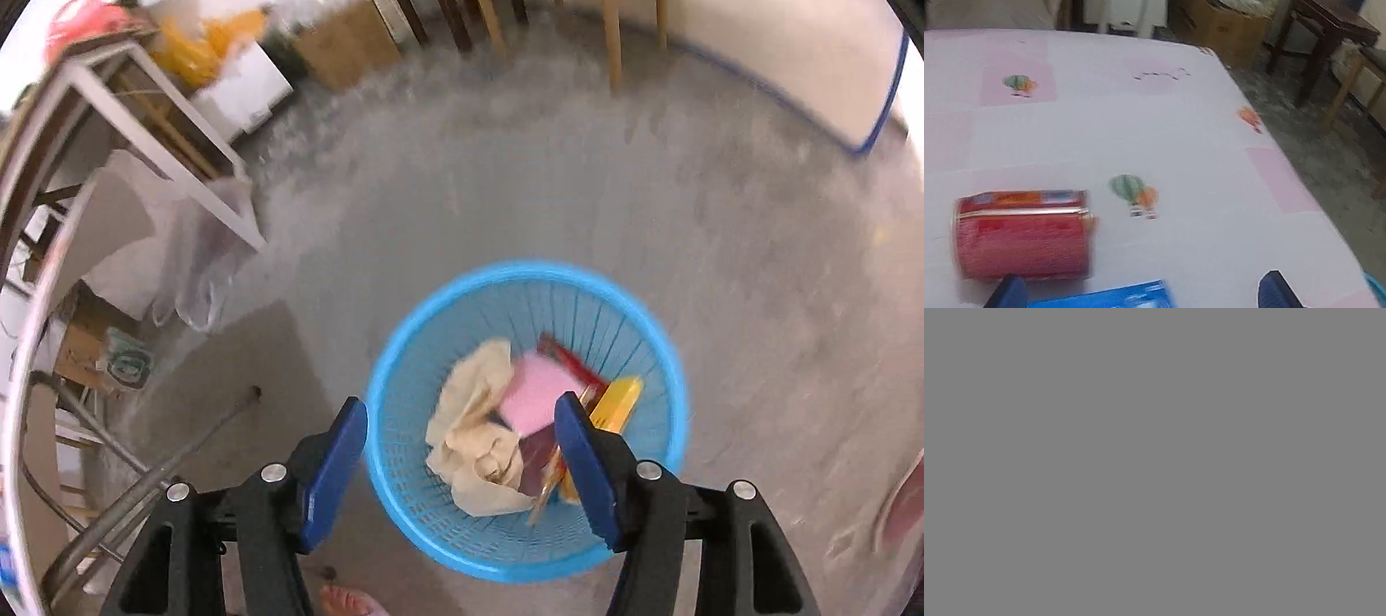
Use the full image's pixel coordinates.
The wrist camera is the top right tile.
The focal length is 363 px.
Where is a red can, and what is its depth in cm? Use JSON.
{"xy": [1023, 244], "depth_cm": 21.4}
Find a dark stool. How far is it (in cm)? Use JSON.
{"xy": [1330, 42], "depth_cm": 118.8}
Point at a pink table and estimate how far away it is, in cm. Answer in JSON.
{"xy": [1036, 118], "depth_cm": 37.9}
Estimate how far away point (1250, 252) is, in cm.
30.8
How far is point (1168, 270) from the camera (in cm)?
28.2
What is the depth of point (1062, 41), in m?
0.51
